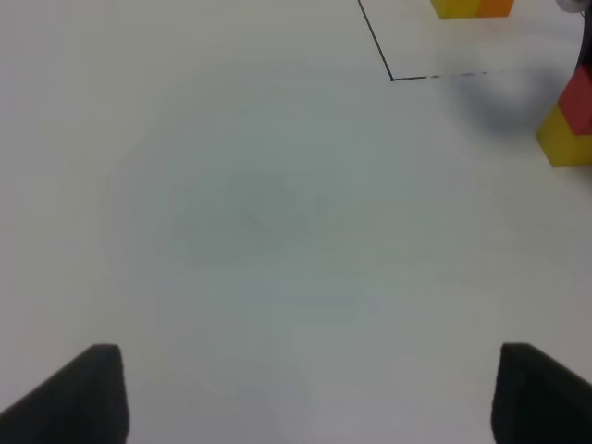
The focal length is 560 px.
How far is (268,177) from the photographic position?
43.7 centimetres

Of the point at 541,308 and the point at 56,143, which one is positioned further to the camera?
the point at 56,143

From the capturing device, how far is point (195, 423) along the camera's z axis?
32.7 cm

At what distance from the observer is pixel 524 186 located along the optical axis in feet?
1.434

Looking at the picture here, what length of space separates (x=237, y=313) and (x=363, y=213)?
121mm

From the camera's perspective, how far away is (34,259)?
15.34 inches

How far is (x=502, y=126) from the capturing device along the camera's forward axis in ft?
1.561

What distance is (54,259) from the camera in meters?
0.390

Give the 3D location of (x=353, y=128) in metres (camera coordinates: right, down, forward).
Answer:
(0.049, -0.076, 0.470)

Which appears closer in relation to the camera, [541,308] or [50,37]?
[541,308]

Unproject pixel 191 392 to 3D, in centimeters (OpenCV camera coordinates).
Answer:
(-6.2, 10.4, 33.8)

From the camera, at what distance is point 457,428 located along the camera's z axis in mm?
329

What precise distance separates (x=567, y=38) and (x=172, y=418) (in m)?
0.494

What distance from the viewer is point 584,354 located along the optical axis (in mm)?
357

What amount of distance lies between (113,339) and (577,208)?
0.343 metres

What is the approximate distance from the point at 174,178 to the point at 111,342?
13.6cm

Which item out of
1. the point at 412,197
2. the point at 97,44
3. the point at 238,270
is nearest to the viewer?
the point at 238,270

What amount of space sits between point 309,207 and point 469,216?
0.389ft

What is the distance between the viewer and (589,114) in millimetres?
410

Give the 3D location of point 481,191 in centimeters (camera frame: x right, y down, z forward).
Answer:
(14.3, -2.1, 43.3)

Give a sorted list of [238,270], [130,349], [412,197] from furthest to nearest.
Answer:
[412,197] > [238,270] > [130,349]

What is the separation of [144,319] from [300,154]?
17.7 centimetres

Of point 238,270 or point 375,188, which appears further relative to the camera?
point 375,188
